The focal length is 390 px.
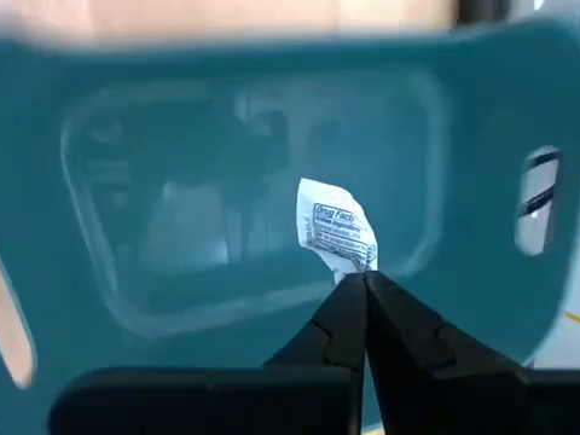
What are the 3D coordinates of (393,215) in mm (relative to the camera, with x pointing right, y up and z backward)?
(54, 1, -201)

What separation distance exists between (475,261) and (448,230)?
0.02m

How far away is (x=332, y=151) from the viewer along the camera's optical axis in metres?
0.18

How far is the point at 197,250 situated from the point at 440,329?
13.1 centimetres

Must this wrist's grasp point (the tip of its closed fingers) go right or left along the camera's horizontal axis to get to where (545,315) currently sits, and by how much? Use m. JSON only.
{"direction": "right", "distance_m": 0.088}

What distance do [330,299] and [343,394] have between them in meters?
0.05

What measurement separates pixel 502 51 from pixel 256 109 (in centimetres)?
9.8

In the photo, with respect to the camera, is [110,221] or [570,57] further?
[110,221]

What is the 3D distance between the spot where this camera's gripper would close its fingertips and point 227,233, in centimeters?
8.8

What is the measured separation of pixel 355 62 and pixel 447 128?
5.9 cm

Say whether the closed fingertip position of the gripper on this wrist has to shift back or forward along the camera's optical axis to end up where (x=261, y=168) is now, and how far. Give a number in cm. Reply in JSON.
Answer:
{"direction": "forward", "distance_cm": 6.7}

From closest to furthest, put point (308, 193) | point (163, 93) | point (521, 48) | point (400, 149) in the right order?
point (308, 193) < point (521, 48) < point (163, 93) < point (400, 149)

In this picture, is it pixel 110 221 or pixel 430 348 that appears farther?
pixel 110 221

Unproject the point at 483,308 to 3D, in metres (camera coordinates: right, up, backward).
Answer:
(0.092, -0.043, -0.177)

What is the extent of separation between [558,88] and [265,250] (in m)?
0.14

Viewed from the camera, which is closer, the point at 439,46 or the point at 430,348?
the point at 430,348

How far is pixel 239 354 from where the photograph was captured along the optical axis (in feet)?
0.57

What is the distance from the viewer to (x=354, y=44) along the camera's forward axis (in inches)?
6.27

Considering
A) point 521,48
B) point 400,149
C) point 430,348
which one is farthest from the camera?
point 400,149

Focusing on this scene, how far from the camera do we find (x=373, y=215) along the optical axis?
0.20m

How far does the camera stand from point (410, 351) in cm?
6.2

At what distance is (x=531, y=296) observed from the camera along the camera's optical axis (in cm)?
16.1

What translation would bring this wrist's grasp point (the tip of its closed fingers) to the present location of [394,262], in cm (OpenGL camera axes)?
(3.8, -0.6, -10.3)

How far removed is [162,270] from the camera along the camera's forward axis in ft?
0.59

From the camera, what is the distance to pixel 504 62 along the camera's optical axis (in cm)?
14.0

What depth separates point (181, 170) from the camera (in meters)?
0.17

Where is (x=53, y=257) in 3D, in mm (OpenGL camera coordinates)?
(-89, -15, -154)
